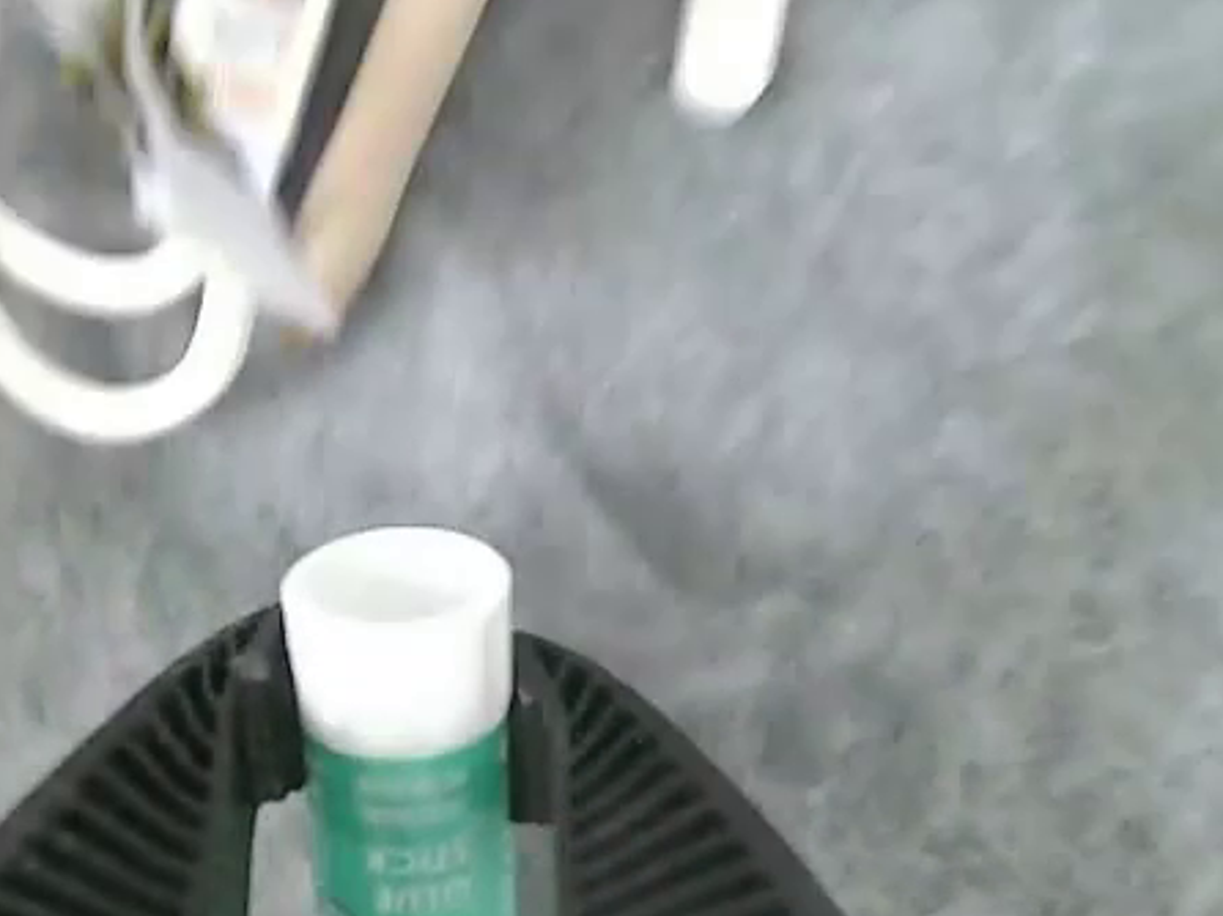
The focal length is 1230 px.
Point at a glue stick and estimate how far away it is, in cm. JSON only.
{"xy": [404, 854], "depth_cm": 11.8}
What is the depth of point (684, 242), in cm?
15.9
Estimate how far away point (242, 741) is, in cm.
11.4
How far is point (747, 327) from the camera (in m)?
0.160
